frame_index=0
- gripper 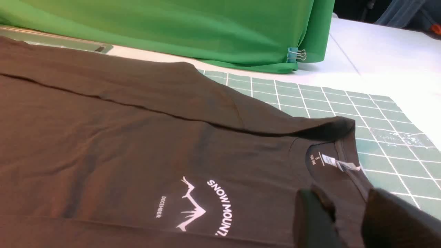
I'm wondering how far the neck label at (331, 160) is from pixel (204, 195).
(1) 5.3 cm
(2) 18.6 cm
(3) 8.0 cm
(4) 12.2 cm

2

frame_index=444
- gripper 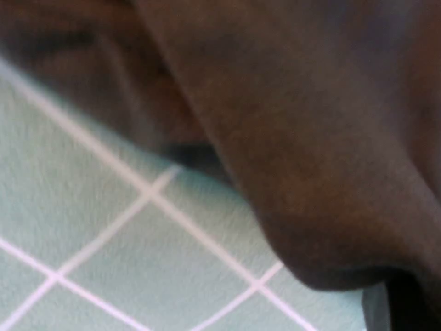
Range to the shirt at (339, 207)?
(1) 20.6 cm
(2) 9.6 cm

2

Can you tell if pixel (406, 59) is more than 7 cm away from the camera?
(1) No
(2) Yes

2

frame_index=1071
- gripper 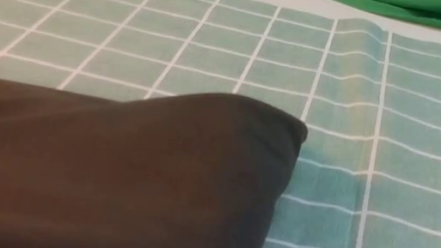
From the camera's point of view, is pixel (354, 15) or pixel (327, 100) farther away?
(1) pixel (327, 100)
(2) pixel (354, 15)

2

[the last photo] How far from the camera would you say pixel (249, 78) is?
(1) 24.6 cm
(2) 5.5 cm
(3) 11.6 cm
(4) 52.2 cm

4

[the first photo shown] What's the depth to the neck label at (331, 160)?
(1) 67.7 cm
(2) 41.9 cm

2

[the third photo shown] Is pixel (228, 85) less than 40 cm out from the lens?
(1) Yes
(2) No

2

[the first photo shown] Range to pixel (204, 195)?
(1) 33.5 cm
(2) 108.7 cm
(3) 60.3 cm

1

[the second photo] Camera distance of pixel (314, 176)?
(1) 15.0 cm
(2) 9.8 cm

2

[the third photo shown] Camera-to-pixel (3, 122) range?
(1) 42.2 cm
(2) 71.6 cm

1

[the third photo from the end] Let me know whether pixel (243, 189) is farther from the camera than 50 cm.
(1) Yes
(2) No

2

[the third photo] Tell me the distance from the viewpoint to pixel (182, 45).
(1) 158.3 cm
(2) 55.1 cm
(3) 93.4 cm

2

